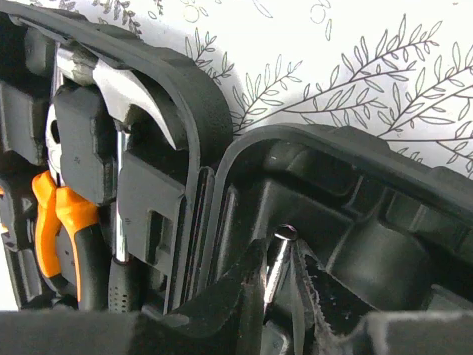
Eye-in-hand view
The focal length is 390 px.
[request] What is the current distance between the fingertips and the black-and-orange handle @ x=64, y=208 (cm)?
[reply] Around 12.7 centimeters
[request] In a straight line, how far is the thin metal shaft @ x=122, y=136 from the fingertips (cm)?
[reply] Around 8.4 centimeters
